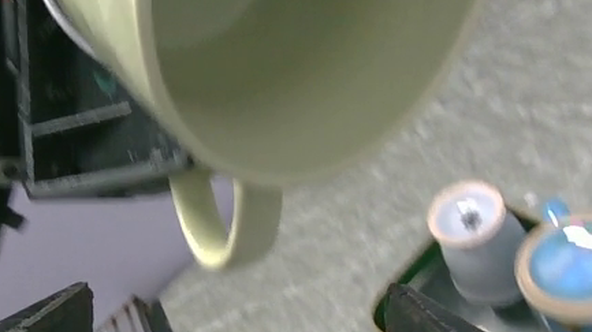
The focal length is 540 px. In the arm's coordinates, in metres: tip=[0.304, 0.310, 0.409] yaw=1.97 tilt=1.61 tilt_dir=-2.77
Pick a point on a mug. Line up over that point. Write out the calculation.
Mug: at (585, 276)
Where the gripper would land: below the picture
Gap right in the picture ≈ 0.090 m
Gap up in the picture ≈ 0.138 m
Picture right, in the arm's axes = (cos(yaw), sin(yaw)) = (cos(1.97), sin(1.97)) = (-0.389, 0.921)
Picture up, in the arm's axes = (-sin(yaw), cos(yaw)) = (-0.921, -0.389)
Move = gap right · picture right + gap up · picture up = 0.090 · (-0.389, 0.921) + 0.138 · (-0.921, -0.389) = (-0.162, 0.029) m
Target = tip + move = (0.304, 0.310) + (-0.162, 0.029) = (0.142, 0.339) m
Distance to move = √((-0.162)² + 0.029²) = 0.165 m
Lined up before the move (within 0.02 m)? 0.165 ≥ 0.02, so no
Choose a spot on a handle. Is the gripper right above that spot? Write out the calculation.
Handle: at (222, 249)
Where the gripper would land: below the picture
Gap right in the picture ≈ -0.003 m
Gap up in the picture ≈ 0.014 m
Picture right, in the arm's axes = (cos(yaw), sin(yaw)) = (cos(1.97), sin(1.97)) = (-0.389, 0.921)
Picture up, in the arm's axes = (-sin(yaw), cos(yaw)) = (-0.921, -0.389)
Move = gap right · picture right + gap up · picture up = -0.003 · (-0.389, 0.921) + 0.014 · (-0.921, -0.389) = (-0.012, -0.008) m
Target = tip + move = (0.304, 0.310) + (-0.012, -0.008) = (0.292, 0.302) m
Distance to move = √((-0.012)² + (-0.008)²) = 0.014 m
Lined up (within 0.02 m)? 0.014 < 0.02, so yes
